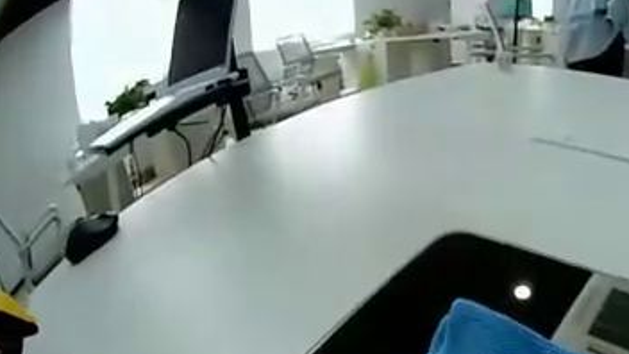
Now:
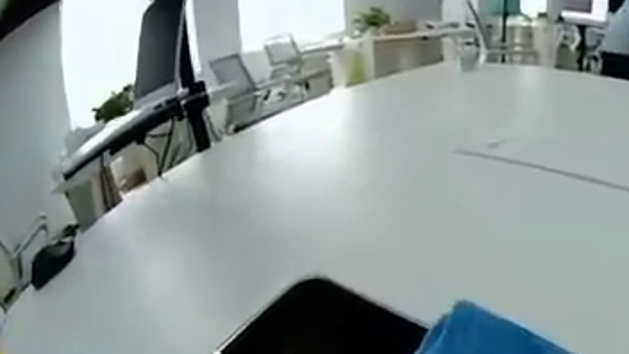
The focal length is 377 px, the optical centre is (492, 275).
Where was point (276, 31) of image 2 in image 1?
[287, 31]
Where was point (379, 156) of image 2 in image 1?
[455, 140]
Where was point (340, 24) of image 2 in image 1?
[350, 25]
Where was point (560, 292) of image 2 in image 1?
out of view
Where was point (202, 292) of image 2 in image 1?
[313, 247]
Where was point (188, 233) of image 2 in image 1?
[271, 200]
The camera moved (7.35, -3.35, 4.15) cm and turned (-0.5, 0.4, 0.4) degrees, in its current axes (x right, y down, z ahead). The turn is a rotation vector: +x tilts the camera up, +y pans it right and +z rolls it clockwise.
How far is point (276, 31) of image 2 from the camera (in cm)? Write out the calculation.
Match in image 1: (287, 31)
Lens distortion: too large to triangulate
Estimated depth ~ 366.3 cm
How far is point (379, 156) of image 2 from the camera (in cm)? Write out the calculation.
Match in image 1: (455, 140)
Lens distortion: too large to triangulate
Estimated depth ~ 37.7 cm
